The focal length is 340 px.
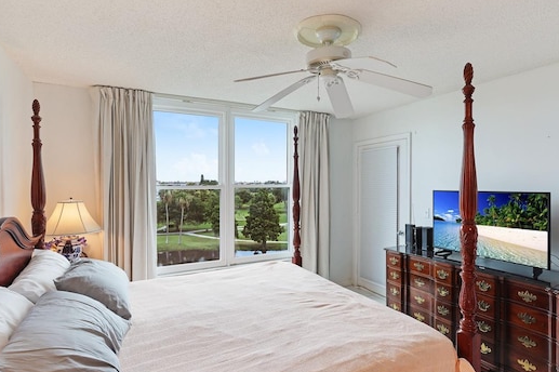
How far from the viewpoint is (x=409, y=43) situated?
2.31 meters

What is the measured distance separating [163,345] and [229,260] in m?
2.61

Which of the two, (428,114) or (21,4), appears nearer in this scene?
(21,4)

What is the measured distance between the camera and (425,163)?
3.84 metres

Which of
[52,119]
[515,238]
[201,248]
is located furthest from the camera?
[201,248]

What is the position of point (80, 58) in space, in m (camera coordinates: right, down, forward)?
(-1.52, -0.98, 2.73)

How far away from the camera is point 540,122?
2739 mm

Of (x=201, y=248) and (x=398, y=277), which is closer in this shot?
(x=398, y=277)

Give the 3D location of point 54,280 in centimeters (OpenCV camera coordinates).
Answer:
(-120, 51, 192)

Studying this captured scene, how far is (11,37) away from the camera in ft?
7.72

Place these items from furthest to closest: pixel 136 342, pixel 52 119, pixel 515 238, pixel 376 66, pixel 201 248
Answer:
pixel 201 248 > pixel 52 119 > pixel 515 238 > pixel 376 66 > pixel 136 342

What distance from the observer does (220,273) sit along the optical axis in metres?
2.90

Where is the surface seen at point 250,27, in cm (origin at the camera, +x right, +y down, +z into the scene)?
(-18, -98, 213)

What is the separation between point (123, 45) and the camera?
2457mm

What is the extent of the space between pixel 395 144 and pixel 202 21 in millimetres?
2924

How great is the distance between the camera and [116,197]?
357cm

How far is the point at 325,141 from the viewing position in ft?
15.1

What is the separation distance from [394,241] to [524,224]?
1.84 meters

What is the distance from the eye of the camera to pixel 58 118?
137 inches

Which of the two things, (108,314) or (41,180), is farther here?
(41,180)

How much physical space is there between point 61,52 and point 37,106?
0.43 m

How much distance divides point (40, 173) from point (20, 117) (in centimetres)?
67

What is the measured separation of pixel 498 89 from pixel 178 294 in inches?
127
